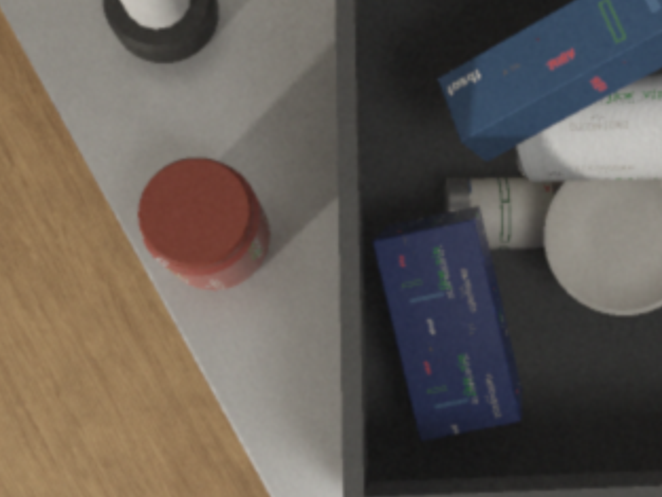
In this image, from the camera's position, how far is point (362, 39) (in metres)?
0.880

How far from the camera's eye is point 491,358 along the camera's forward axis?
0.736 m

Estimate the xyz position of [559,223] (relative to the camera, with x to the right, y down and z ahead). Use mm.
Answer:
(156, -17, 757)

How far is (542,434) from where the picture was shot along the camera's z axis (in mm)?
825

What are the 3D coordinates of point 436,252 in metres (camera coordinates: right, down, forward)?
(0.069, 0.003, 0.731)

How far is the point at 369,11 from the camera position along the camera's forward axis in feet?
2.900

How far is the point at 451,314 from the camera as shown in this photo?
0.736 meters

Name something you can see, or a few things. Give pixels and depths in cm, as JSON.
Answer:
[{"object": "bowl", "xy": [624, 242], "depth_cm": 75.1}, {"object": "jar", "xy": [204, 223], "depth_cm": 76.0}]

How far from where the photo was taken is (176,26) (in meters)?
0.855

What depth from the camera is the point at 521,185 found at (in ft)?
2.653

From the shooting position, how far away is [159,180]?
0.766 metres
